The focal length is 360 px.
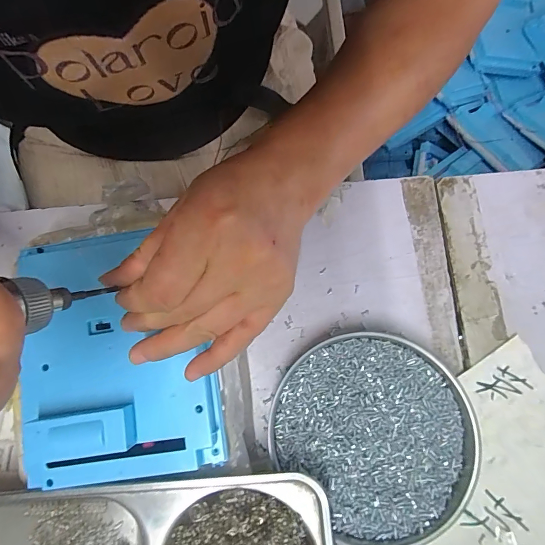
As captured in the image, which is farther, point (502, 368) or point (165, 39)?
point (502, 368)

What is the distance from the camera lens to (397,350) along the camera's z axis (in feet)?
0.880

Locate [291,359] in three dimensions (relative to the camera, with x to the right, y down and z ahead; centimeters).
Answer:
(1.3, 6.8, 28.3)

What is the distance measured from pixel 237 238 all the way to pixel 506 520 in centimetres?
27.0

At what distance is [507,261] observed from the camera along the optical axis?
295 millimetres

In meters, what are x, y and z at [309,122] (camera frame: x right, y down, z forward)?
(0.021, -0.090, 0.221)

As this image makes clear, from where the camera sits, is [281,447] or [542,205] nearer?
[281,447]

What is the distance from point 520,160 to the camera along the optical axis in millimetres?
619

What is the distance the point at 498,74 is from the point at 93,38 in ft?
2.521

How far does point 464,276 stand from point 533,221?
0.074 meters

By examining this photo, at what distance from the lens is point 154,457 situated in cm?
21.2

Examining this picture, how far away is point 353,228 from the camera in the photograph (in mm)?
302

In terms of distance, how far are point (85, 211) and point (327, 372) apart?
0.790 feet

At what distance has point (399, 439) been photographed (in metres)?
0.264

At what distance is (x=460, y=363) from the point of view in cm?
28.4

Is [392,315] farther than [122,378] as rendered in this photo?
Yes

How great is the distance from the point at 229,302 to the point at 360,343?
132mm

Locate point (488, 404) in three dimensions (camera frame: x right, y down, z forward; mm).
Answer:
(154, 96, 274)

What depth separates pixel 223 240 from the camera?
0.516 feet

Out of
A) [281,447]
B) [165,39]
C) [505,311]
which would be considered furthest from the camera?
[505,311]

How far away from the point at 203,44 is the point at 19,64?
102mm

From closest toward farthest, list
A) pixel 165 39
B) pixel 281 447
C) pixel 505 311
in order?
pixel 165 39
pixel 281 447
pixel 505 311

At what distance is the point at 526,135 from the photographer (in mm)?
652
